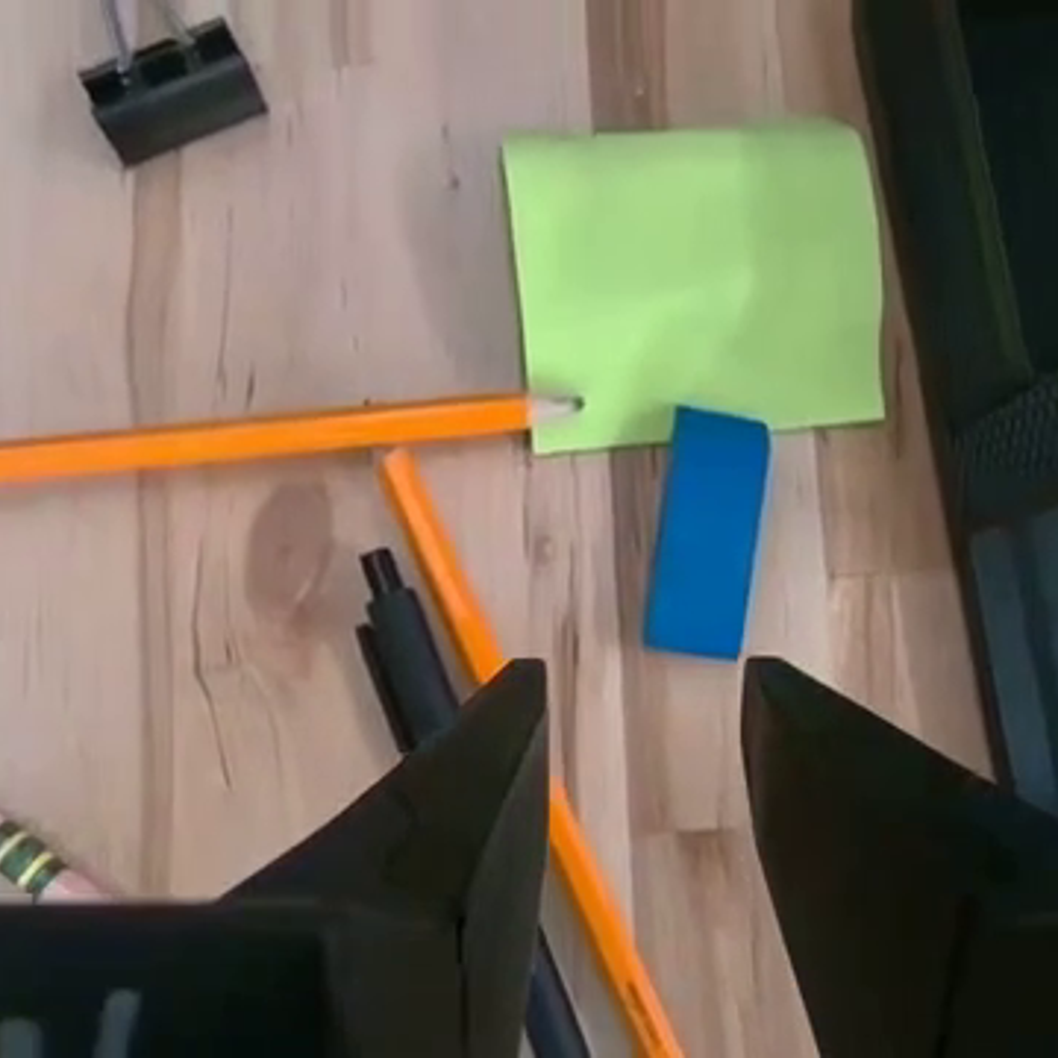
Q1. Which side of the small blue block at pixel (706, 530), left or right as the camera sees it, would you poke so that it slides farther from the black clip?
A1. Left.

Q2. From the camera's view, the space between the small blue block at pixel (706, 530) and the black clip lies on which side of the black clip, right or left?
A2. Right.

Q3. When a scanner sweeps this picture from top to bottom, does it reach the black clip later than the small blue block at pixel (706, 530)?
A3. No.

